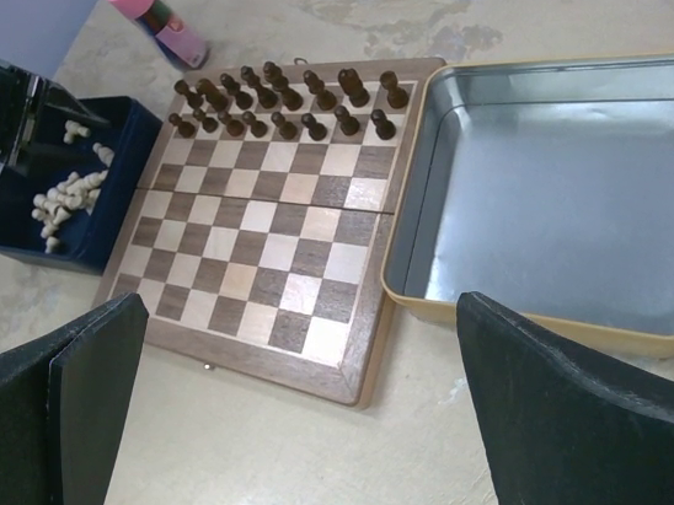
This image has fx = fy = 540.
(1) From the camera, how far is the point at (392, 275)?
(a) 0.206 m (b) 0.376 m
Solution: b
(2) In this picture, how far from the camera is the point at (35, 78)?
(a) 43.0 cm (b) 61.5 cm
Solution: a
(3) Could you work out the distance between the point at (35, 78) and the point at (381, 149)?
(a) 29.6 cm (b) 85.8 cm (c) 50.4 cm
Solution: a
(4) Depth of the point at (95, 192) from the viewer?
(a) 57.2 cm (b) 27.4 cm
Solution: a
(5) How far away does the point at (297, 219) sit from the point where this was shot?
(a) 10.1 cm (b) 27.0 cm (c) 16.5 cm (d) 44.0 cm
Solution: d
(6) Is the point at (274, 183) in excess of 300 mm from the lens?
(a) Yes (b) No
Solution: a
